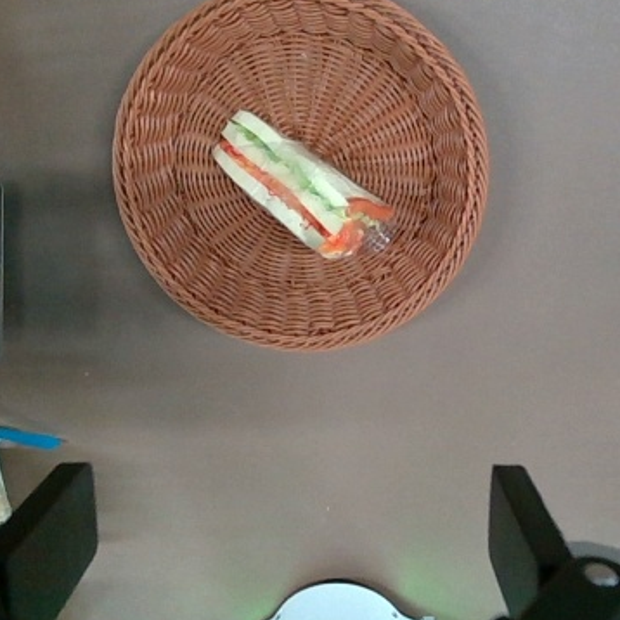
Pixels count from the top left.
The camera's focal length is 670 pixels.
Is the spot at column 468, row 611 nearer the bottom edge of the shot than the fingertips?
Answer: Yes.
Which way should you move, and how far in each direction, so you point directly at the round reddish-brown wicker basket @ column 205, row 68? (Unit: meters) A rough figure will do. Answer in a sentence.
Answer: The offset is 0.10m to the left and 0.14m up.
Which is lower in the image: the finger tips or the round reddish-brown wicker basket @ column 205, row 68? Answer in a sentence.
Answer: The finger tips are lower in the image.
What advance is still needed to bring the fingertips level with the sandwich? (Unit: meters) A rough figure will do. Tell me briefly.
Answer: Estimated 0.33m.
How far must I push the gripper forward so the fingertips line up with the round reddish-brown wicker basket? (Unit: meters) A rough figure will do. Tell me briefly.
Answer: 0.40m.
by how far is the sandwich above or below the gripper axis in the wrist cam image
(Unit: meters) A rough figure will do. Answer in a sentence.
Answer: It's 0.05m up.
